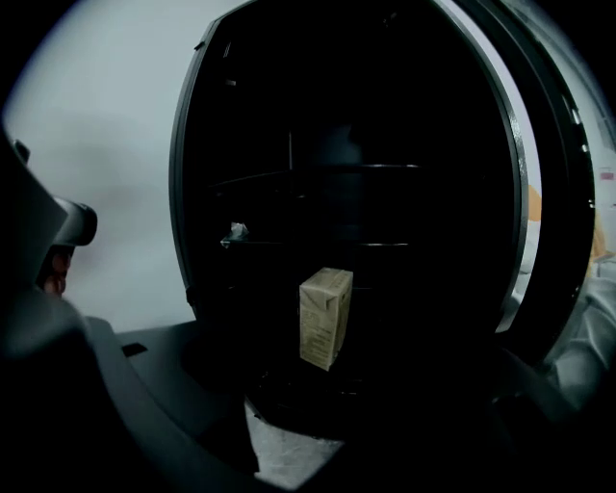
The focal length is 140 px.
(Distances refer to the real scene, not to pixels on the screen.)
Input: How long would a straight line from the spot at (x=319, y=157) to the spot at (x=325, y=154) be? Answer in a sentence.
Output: It's about 2.1 centimeters.
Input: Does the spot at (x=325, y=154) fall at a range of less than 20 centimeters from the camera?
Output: no
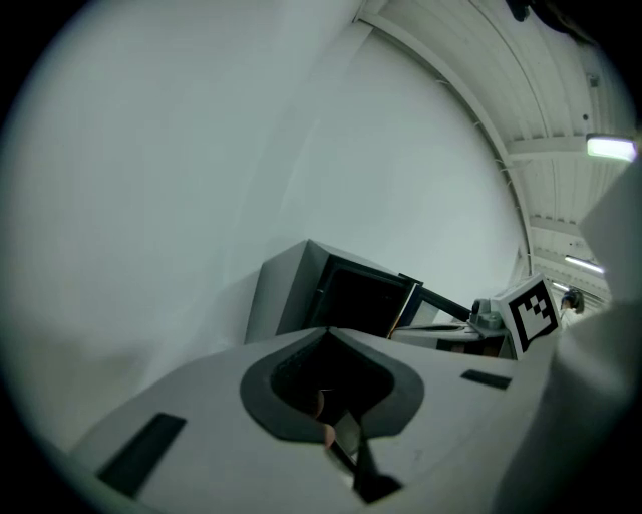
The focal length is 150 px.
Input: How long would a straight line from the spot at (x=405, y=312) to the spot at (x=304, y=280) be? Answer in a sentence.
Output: It's about 40.3 centimeters.
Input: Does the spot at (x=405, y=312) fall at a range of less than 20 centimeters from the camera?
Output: no
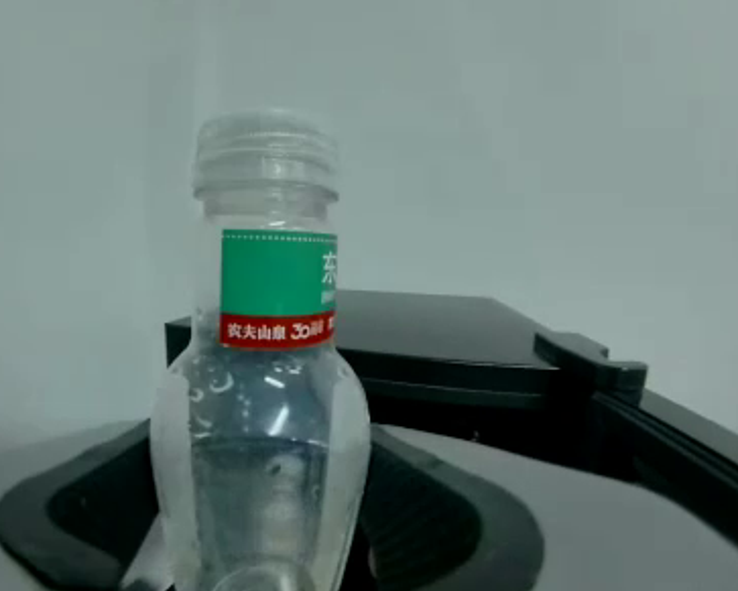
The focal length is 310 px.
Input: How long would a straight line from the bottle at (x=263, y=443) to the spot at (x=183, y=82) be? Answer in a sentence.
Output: It's about 74.6 centimeters.
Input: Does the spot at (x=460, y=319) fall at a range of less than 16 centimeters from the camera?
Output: no
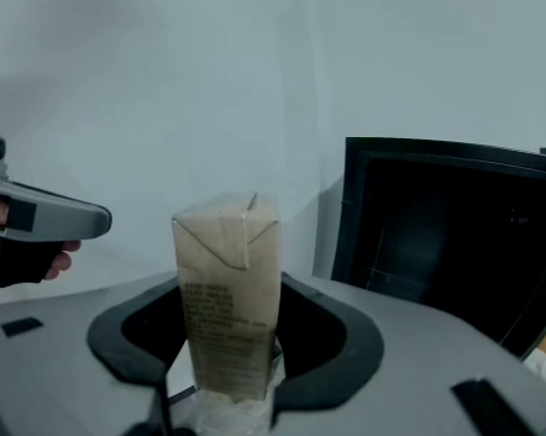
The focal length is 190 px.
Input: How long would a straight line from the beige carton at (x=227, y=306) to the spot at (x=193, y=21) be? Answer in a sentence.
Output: It's about 62.2 centimeters.
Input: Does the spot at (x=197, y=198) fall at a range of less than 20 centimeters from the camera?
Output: no
